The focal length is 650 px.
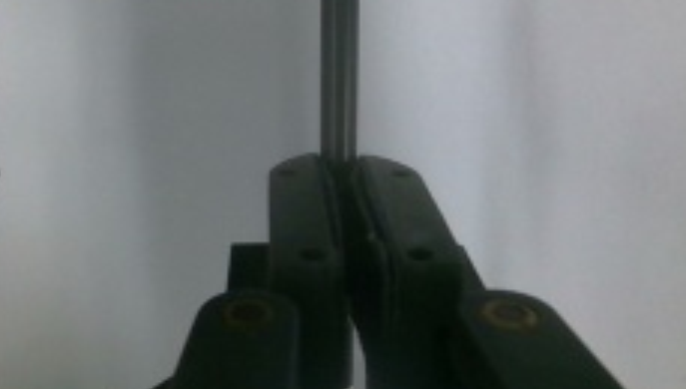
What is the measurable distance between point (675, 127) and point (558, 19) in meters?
0.037

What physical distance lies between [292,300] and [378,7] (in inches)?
4.14

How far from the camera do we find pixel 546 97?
16.1cm

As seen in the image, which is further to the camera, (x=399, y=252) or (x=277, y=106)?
(x=277, y=106)

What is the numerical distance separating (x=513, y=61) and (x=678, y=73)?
0.037m

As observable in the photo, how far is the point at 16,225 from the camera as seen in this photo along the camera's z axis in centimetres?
17.1

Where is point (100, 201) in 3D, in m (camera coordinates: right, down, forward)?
(-0.065, 0.002, 0.169)

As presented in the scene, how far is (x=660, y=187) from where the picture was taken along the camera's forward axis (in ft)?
0.524

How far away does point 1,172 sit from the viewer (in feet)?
0.559

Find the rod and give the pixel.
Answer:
(337, 37)

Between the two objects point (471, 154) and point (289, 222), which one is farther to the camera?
point (471, 154)

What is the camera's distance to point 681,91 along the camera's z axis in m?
0.158

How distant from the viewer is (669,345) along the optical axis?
0.528 ft

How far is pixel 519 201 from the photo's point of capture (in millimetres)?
162

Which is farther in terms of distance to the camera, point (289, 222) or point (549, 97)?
point (549, 97)

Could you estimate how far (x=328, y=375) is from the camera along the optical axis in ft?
0.262

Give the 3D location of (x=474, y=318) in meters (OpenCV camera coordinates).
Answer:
(0.014, 0.013, 0.072)

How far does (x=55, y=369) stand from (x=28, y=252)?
3.3 centimetres
